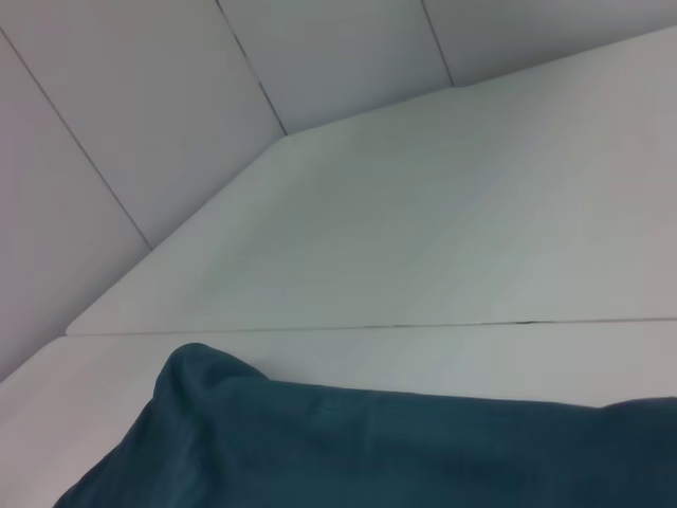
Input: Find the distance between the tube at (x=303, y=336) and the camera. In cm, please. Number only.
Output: Not found.
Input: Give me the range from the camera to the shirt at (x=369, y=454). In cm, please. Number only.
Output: 38.7
